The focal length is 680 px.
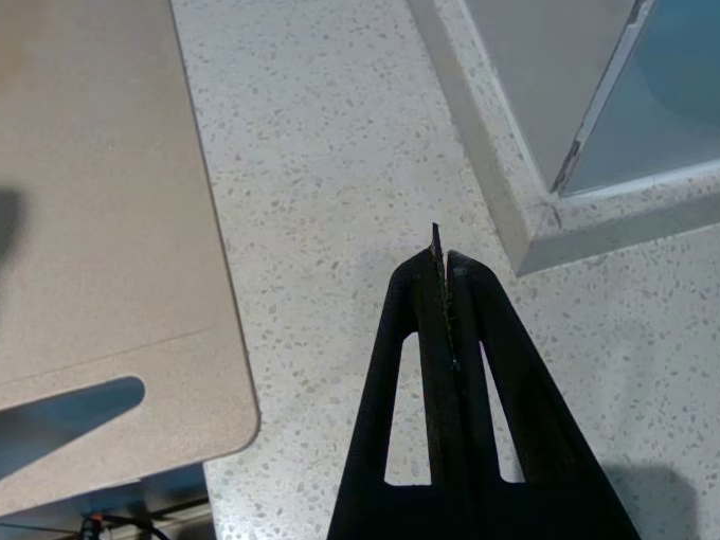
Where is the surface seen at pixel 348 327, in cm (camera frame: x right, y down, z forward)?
(-0.5, 2.7, 31.8)

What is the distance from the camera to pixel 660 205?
0.313 metres

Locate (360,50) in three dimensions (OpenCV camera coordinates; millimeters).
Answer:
(1, -119, 372)

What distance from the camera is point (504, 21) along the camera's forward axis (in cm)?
30.2

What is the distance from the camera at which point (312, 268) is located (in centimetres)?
33.0

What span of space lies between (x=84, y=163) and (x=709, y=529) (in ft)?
1.104

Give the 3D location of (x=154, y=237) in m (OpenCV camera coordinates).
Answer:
(-0.099, -0.015, 0.332)

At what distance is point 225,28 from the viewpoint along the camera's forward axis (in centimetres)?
37.4

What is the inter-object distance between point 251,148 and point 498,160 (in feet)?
0.410

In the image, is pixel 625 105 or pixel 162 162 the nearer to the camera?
pixel 625 105

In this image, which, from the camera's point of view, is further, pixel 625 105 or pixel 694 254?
pixel 694 254

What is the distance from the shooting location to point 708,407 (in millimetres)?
300

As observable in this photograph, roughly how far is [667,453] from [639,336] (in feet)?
0.181

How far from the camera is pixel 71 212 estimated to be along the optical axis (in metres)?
0.336

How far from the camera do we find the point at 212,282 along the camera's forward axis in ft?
1.068

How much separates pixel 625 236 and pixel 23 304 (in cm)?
28.9

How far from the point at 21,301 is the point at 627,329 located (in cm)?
28.7

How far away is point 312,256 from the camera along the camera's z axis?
1.090 ft

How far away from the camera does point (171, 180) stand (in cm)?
34.2

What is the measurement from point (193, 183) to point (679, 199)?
0.234m
